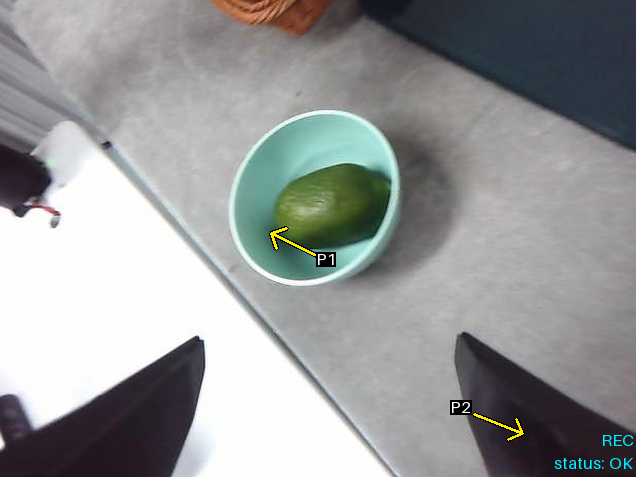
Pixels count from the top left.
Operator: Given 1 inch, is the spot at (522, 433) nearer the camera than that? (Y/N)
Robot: N
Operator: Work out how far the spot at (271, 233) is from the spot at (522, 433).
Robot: 10.7 inches
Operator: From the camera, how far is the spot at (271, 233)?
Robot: 13.6 inches
